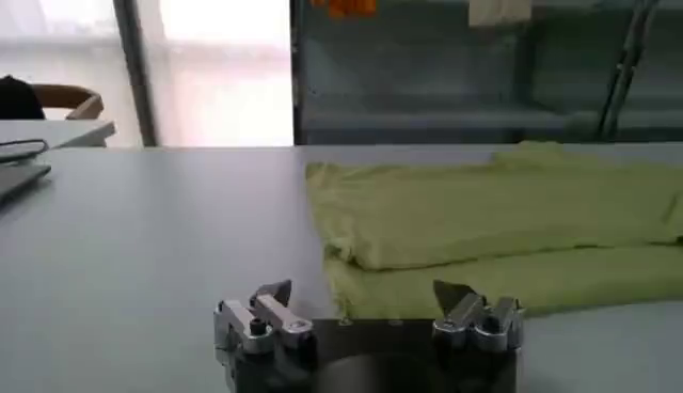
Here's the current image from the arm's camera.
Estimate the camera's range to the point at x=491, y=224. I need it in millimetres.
Roughly 325mm.
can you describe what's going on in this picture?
a two-fingered gripper is held open over a pale tabletop, facing some cloth lying on it. behind the table there are dark glass panels and a bright window area, with part of a wooden chair off to the left.
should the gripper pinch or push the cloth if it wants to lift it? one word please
pinch
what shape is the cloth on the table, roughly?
it's roughly a long rectangle with uneven, rumpled edges.
